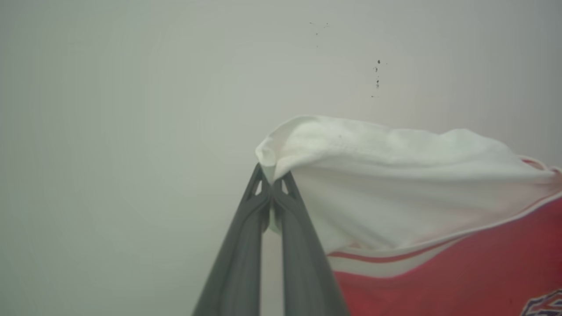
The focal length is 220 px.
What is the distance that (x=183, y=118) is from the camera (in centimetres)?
32.4

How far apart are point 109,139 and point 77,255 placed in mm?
215

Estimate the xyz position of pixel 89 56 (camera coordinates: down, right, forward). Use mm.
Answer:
(-143, -293, 320)

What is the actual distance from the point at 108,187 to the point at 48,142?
0.123 m

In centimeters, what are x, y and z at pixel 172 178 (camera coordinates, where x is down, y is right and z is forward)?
(4.4, -16.4, 32.8)

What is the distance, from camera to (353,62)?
0.328 meters

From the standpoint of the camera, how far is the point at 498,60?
359 millimetres

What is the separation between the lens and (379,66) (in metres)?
0.328

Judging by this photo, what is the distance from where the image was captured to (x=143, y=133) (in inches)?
12.87

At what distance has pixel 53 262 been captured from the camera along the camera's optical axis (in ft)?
1.168

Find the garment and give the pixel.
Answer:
(394, 184)

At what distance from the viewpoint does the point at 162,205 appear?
1.090 feet

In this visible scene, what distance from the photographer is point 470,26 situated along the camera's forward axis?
35.9cm

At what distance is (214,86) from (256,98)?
66mm

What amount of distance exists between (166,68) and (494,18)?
57.8cm
